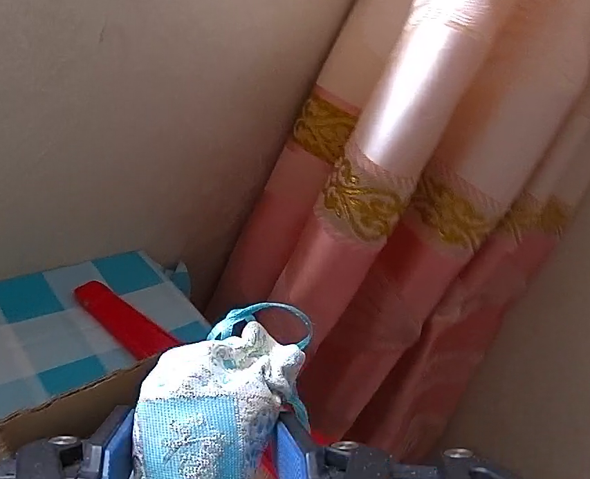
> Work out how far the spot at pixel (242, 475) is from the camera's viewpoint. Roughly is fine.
0.11 m.
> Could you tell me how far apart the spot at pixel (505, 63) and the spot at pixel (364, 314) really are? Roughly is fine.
0.31 m.
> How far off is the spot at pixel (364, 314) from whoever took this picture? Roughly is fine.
0.57 m.
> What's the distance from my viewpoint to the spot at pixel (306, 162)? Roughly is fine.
0.57 m.
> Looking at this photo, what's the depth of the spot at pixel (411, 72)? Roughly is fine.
0.40 m.
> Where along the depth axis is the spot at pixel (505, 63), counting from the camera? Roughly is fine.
0.43 m.
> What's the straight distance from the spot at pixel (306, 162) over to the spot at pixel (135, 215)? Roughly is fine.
0.19 m.
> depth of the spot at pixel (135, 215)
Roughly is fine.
0.50 m.
